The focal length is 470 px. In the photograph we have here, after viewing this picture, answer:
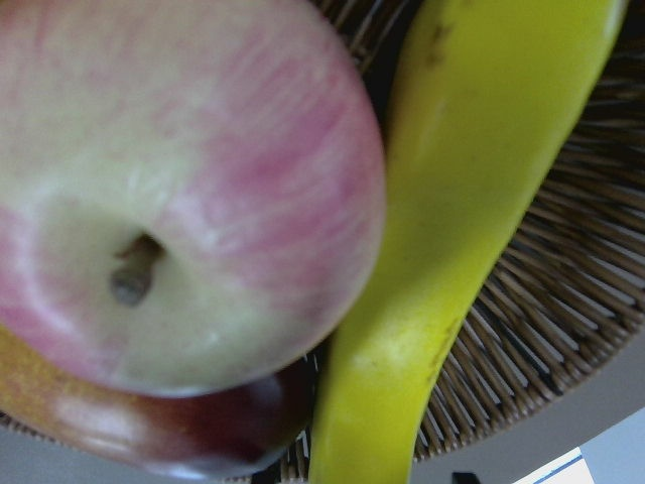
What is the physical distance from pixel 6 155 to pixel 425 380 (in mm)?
104

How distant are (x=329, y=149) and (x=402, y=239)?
0.034 meters

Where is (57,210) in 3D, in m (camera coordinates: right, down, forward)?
(-0.038, -0.004, 0.067)

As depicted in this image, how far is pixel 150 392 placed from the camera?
0.293ft

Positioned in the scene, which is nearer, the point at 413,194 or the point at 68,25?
the point at 68,25

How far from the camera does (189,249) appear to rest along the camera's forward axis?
2.80 inches

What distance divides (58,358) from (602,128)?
0.131 meters

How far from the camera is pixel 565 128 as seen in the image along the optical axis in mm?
90

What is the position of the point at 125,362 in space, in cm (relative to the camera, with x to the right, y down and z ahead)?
(-3.5, 2.2, 8.3)

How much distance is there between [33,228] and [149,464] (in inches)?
3.25

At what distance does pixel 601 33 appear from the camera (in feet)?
0.263

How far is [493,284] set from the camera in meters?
0.156

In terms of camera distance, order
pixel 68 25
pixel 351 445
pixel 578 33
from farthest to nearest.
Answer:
pixel 351 445, pixel 578 33, pixel 68 25

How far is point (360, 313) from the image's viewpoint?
11.1 centimetres

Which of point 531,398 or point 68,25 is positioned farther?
point 531,398

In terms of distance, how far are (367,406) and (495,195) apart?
0.065m

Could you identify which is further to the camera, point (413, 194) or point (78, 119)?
point (413, 194)

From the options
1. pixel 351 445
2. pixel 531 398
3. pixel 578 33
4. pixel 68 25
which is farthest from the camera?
pixel 531 398

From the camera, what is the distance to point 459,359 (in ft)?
0.555

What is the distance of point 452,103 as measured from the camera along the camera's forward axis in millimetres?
84

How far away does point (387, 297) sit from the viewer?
107 mm

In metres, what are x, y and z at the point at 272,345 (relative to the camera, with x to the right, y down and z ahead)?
(-0.009, 0.019, 0.083)

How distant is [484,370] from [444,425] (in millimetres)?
26
